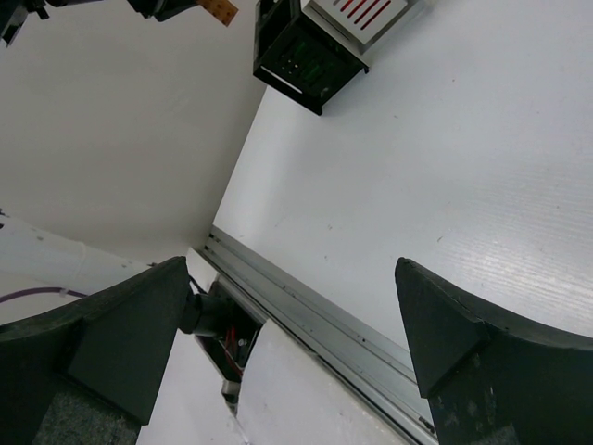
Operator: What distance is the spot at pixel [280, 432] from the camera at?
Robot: ~431mm
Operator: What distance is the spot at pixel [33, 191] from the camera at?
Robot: ~671mm
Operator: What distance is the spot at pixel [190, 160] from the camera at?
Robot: ~810mm
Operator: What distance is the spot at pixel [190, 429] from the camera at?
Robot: ~607mm
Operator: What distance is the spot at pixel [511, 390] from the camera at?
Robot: ~65mm
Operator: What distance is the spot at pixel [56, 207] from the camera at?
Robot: ~695mm
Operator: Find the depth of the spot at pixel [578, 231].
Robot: ~259mm
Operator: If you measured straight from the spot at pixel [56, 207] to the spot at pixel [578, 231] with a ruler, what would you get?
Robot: ~807mm
